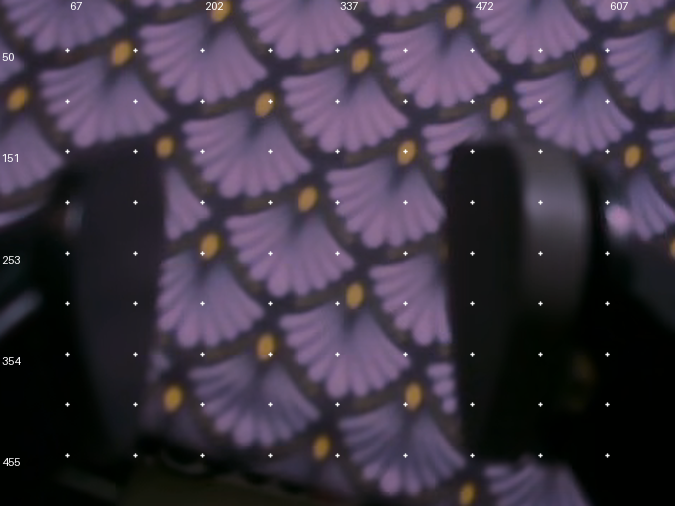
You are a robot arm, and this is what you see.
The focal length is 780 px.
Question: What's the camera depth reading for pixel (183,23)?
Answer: 199 mm

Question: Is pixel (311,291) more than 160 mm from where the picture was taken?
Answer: yes

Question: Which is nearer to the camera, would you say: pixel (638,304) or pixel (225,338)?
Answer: pixel (638,304)

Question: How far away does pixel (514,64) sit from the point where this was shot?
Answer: 209 mm

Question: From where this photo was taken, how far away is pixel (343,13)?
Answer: 204 mm

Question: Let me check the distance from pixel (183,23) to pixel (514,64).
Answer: 89 mm

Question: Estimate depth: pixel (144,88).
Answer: 197 mm

